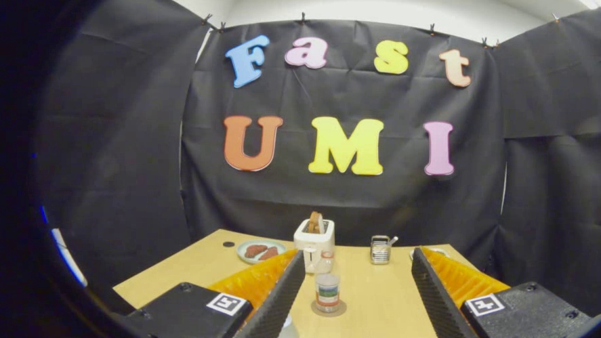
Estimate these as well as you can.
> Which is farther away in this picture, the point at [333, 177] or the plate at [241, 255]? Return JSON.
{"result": "point at [333, 177]"}
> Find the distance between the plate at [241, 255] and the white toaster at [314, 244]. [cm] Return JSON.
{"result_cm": 31.8}
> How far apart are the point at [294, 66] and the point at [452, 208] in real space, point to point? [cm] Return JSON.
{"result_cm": 119.2}
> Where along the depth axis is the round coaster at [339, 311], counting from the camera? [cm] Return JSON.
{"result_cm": 46.3}
